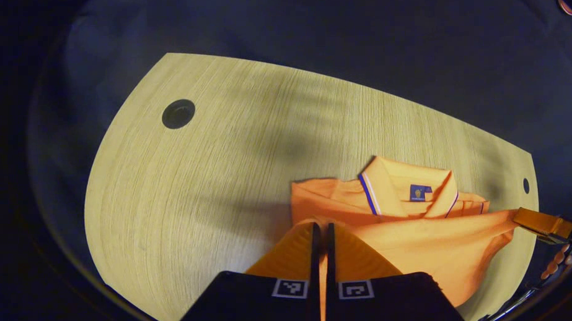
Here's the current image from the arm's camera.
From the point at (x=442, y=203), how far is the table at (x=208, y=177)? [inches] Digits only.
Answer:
14.3
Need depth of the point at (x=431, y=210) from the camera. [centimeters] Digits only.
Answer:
23.6
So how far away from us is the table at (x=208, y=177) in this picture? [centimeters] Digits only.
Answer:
27.1
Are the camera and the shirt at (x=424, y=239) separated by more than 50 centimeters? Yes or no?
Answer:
no
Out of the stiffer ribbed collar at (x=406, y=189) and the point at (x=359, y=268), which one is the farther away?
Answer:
stiffer ribbed collar at (x=406, y=189)
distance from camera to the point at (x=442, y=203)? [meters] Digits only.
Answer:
0.236
